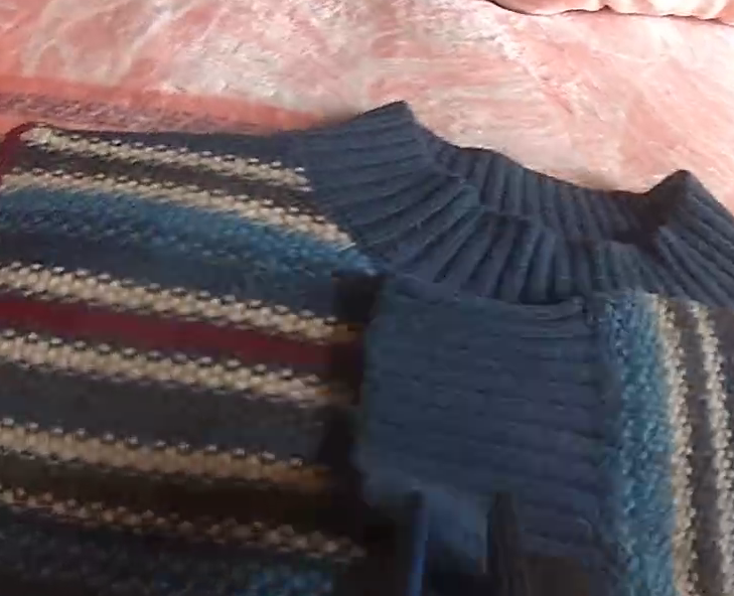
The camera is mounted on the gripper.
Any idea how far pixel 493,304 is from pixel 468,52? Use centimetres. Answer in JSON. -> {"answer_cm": 16.6}
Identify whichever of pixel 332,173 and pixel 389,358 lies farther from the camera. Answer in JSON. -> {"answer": "pixel 332,173"}
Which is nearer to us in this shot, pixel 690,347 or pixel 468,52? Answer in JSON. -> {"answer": "pixel 690,347"}
